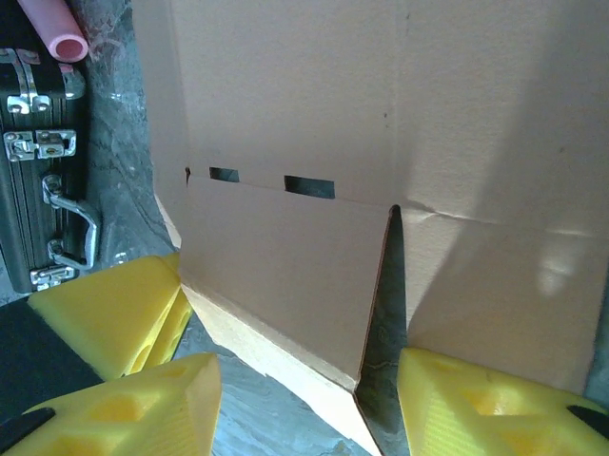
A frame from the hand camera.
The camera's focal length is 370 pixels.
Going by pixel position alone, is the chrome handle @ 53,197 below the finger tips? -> No.
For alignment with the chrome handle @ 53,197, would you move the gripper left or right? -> Left.
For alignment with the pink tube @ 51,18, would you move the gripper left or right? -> Left.
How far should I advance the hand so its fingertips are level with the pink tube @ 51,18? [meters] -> 0.18m.
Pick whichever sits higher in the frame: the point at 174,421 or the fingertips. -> The fingertips.
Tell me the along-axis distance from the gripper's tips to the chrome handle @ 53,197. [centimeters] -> 20cm.
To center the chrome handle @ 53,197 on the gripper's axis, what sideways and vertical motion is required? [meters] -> 0.20m to the left and 0.03m down.
